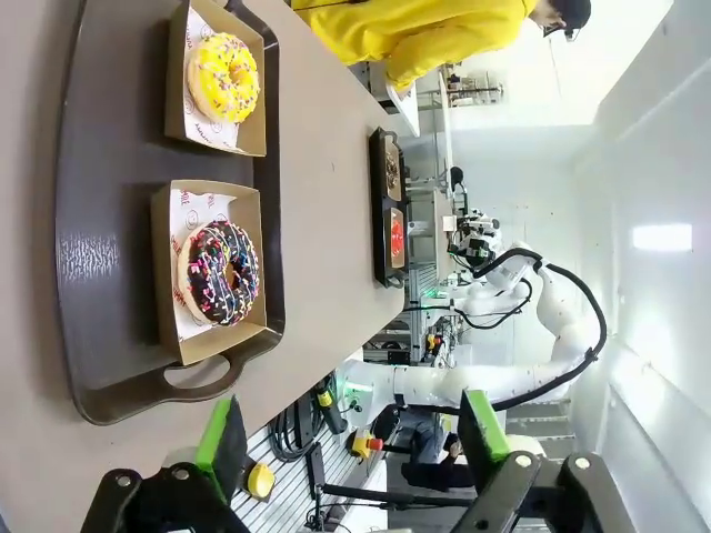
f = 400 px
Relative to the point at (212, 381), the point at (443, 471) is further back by 2.49m.
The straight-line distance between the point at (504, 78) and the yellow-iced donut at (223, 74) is 4.78m.
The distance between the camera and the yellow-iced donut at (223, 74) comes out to 0.32m.
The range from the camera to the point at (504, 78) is 4.17m.
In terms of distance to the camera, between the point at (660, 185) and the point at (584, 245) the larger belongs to the point at (584, 245).
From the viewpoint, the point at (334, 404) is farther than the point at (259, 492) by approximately 0.35m.
